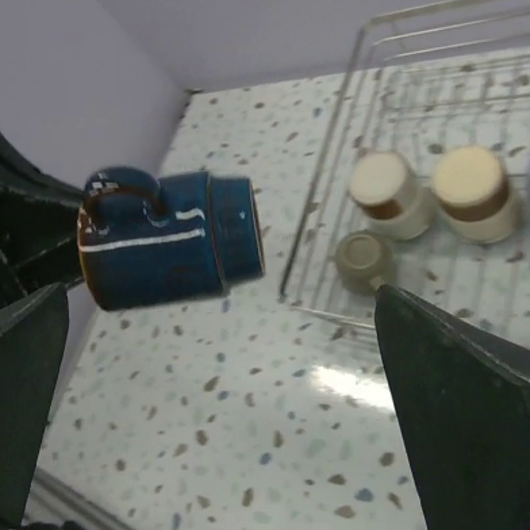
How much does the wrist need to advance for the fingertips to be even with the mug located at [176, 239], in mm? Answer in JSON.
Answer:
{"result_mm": 63}
